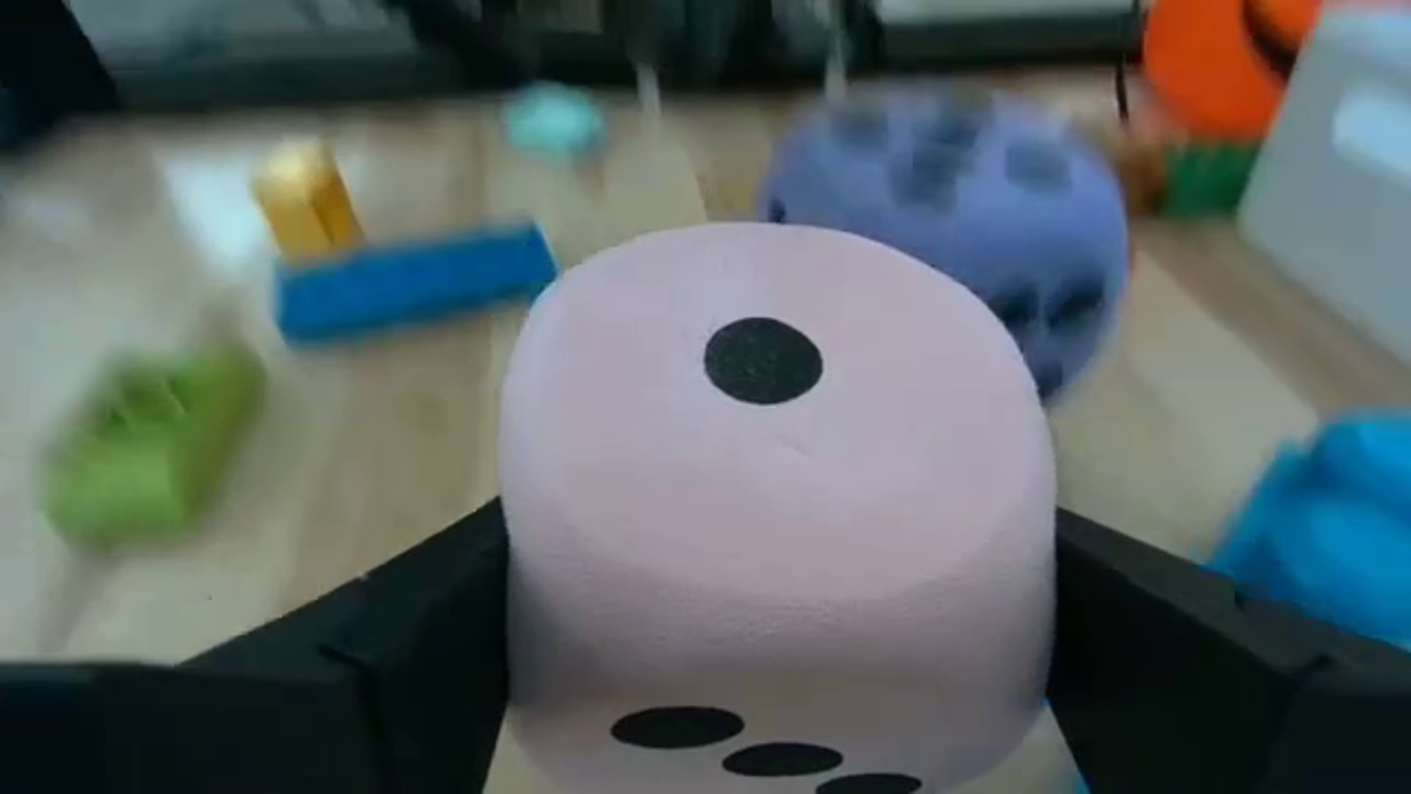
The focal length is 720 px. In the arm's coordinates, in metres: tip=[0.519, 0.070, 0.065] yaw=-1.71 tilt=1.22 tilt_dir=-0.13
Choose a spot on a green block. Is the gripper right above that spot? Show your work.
Green block: at (139, 462)
Where the gripper would land: (776, 522)
Offset right in the picture ≈ -0.160 m
Offset up in the picture ≈ 0.058 m
Picture right, in the arm's axes = (cos(yaw), sin(yaw)) = (cos(-1.71), sin(-1.71)) = (-0.139, -0.990)
Picture up, in the arm's axes = (-sin(yaw), cos(yaw)) = (0.990, -0.139)
Move = offset right * picture right + offset up * picture up = -0.160 * (-0.139, -0.990) + 0.058 * (0.990, -0.139) = (0.080, 0.150) m
New position = tip + move = (0.519, 0.070) + (0.080, 0.150) = (0.599, 0.220) m
Distance to move = sqrt(0.080^2 + 0.150^2) = 0.170 m
Lined up (within 0.02 m)? 0.170 >= 0.02, so no
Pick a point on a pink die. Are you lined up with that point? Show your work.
Pink die: at (777, 455)
Where the gripper would land: (776, 522)
Offset right in the picture ≈ -0.002 m
Offset up in the picture ≈ -0.014 m (measured in the arm's xy plane; from this camera angle, the point appears above the landing spot)
Picture right, in the arm's axes = (cos(yaw), sin(yaw)) = (cos(-1.71), sin(-1.71)) = (-0.139, -0.990)
Picture up, in the arm's axes = (-sin(yaw), cos(yaw)) = (0.990, -0.139)
Move = offset right * picture right + offset up * picture up = -0.002 * (-0.139, -0.990) + (-0.014) * (0.990, -0.139) = (-0.014, 0.004) m
New position = tip + move = (0.519, 0.070) + (-0.014, 0.004) = (0.505, 0.074) m
Distance to move = sqrt((-0.014)^2 + 0.004^2) = 0.015 m
Lined up (within 0.02 m)? 0.015 < 0.02, so yes
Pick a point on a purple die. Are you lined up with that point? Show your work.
Purple die: at (938, 168)
Where the gripper would land: (776, 522)
Offset right in the picture ≈ 0.043 m
Offset up in the picture ≈ 0.090 m
Picture right, in the arm's axes = (cos(yaw), sin(yaw)) = (cos(-1.71), sin(-1.71)) = (-0.139, -0.990)
Picture up, in the arm's axes = (-sin(yaw), cos(yaw)) = (0.990, -0.139)
Move = offset right * picture right + offset up * picture up = 0.043 * (-0.139, -0.990) + 0.090 * (0.990, -0.139) = (0.083, -0.055) m
New position = tip + move = (0.519, 0.070) + (0.083, -0.055) = (0.602, 0.015) m
Distance to move = sqrt(0.083^2 + (-0.055)^2) = 0.100 m
Lined up (within 0.02 m)? 0.100 >= 0.02, so no
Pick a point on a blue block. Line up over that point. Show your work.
Blue block: at (393, 285)
Where the gripper would land: (776, 522)
Offset right in the picture ≈ -0.125 m
Offset up in the picture ≈ 0.150 m
Picture right, in the arm's axes = (cos(yaw), sin(yaw)) = (cos(-1.71), sin(-1.71)) = (-0.139, -0.990)
Picture up, in the arm's axes = (-sin(yaw), cos(yaw)) = (0.990, -0.139)
Move = offset right * picture right + offset up * picture up = -0.125 * (-0.139, -0.990) + 0.150 * (0.990, -0.139) = (0.166, 0.103) m
New position = tip + move = (0.519, 0.070) + (0.166, 0.103) = (0.685, 0.173) m
Distance to move = sqrt(0.166^2 + 0.103^2) = 0.195 m
Already lined up (within 0.02 m)? 0.195 >= 0.02, so no
